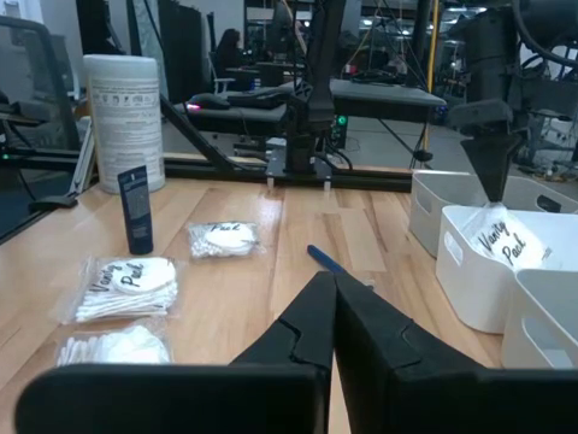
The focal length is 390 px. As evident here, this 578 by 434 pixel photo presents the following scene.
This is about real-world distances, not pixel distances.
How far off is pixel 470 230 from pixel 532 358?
7.13 inches

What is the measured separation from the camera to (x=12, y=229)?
0.509 m

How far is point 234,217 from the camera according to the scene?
0.585 meters

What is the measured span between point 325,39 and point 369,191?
0.915 feet

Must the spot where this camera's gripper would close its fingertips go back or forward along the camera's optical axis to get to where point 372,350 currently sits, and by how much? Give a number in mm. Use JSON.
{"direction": "back", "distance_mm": 42}

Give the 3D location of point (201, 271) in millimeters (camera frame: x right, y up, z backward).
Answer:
(-97, -61, -436)

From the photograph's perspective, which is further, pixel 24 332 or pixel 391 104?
pixel 391 104

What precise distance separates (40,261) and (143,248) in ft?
0.358

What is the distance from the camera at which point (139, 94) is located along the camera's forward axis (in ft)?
1.963

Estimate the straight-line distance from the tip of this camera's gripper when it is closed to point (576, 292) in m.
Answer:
0.313

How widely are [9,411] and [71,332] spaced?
0.081 m

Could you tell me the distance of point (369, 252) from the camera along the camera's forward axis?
50.6cm

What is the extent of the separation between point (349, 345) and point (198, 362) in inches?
10.18

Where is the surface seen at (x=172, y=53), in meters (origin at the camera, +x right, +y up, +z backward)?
(-1.528, 2.155, -5.186)

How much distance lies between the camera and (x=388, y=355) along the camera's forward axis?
2.42 inches

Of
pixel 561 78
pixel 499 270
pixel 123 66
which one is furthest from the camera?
pixel 123 66

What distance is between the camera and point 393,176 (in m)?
0.785

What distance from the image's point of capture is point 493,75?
41.0 cm

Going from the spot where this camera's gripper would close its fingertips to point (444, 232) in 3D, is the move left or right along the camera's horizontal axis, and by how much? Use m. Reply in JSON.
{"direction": "right", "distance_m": 0.158}

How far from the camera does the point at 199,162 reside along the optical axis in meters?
0.771

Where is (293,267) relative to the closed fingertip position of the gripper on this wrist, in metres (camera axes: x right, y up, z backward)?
(-0.009, -0.039, -0.349)

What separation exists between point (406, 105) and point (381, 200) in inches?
18.26

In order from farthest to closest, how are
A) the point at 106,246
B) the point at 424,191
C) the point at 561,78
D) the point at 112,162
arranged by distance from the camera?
1. the point at 112,162
2. the point at 424,191
3. the point at 106,246
4. the point at 561,78

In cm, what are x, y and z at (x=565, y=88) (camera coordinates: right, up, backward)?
(28.4, 13.2, -38.7)

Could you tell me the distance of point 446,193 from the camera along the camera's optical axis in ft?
1.870

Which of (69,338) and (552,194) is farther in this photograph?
(552,194)
